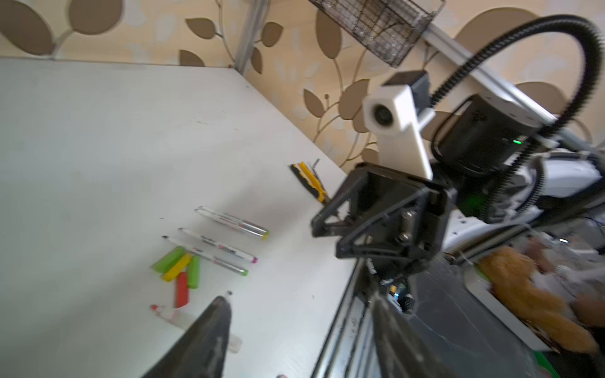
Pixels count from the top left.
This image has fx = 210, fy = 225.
fingers to the white pen @ (227, 248) forward along the gripper's axis: 21.0cm
side offset from the fingertips to the white pen @ (227, 248): 11.9cm to the left
